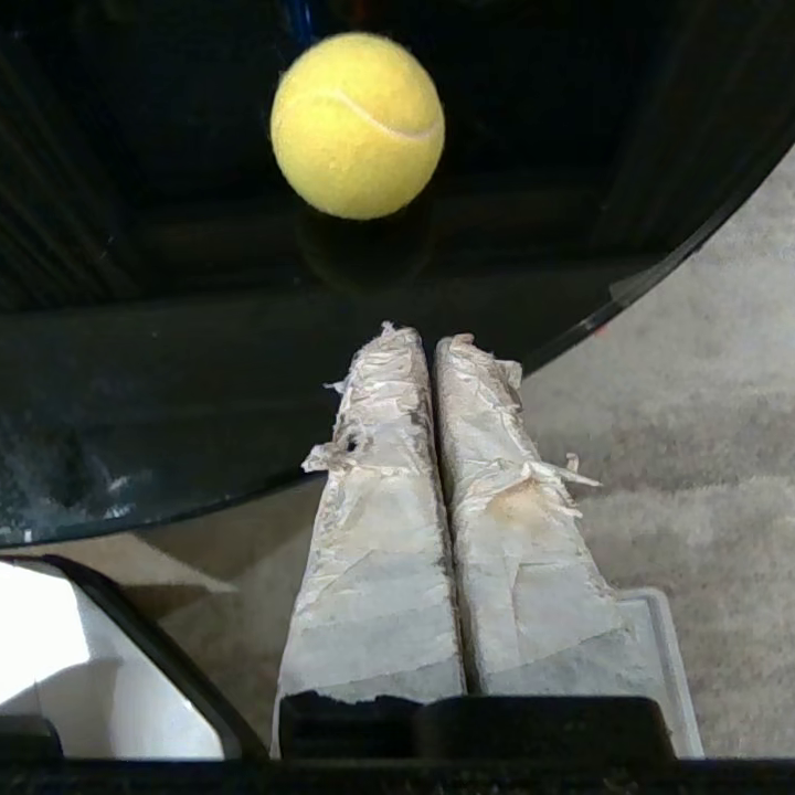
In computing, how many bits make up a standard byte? Eight bits
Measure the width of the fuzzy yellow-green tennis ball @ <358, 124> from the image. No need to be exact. I'd say 6 centimeters.
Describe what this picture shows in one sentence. A gripper with two worn, pale tape-wrapped fingers points toward a yellow tennis ball resting on a glossy black surface with a curved edge, above a greyish floor.
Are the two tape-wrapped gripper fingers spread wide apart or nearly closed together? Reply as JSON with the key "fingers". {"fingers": "nearly closed together"}
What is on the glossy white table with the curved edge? The table is black, not white; a tennis ball is on it.
